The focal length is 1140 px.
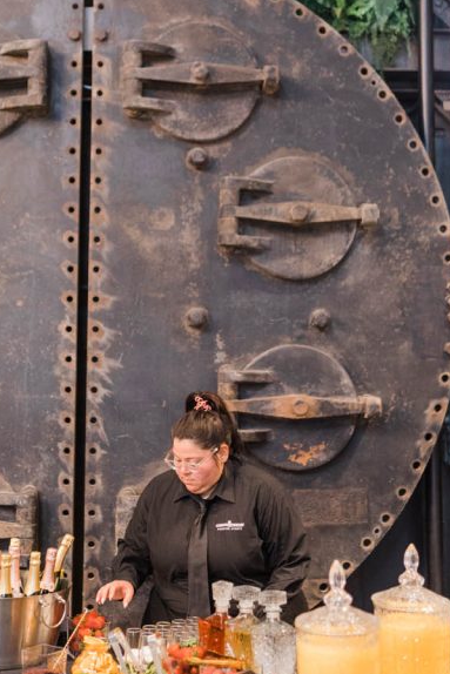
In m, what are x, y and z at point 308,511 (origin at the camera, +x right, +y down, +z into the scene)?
(0.31, 0.65, 4.36)

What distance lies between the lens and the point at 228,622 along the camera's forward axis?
271 cm

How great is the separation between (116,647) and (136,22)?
2536 mm

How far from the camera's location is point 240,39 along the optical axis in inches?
171

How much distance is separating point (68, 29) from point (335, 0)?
1131 mm

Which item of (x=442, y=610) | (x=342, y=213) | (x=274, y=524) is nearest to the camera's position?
(x=442, y=610)

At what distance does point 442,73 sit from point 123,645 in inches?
117

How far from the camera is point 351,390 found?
4.33 meters

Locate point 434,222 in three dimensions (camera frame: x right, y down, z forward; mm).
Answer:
(803, -442, 4400)

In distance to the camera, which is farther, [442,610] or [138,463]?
[138,463]

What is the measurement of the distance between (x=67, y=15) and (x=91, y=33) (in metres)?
0.12

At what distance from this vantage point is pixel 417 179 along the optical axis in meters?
4.40

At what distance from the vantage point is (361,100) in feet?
14.4

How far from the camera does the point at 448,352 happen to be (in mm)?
4401

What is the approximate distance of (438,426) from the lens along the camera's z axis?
4.41 meters

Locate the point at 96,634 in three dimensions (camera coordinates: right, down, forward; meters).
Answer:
(-0.33, 0.76, 2.97)

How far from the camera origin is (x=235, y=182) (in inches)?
170

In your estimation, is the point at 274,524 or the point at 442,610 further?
the point at 274,524

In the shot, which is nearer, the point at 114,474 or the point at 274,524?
the point at 274,524

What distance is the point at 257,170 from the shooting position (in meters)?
4.36

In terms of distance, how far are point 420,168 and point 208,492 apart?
5.37 ft

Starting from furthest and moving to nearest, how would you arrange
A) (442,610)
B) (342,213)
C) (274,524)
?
(342,213) → (274,524) → (442,610)

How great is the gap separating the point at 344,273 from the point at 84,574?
1.51m
